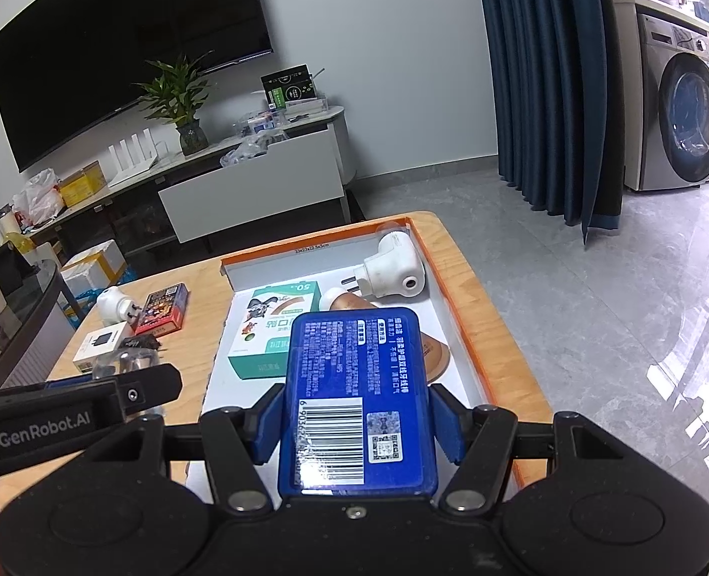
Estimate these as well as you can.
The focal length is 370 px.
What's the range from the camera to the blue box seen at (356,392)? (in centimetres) The depth is 12.8 cm.
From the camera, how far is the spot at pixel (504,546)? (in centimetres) It's 4.2 cm away.
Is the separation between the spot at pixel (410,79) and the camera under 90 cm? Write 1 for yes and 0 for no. 0
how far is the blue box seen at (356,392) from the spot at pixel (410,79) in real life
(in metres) That's roughly 1.641 m.
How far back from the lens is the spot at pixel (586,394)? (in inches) Looks like 25.4 in.
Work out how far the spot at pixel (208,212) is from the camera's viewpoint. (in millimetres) I'd say 1188 mm.
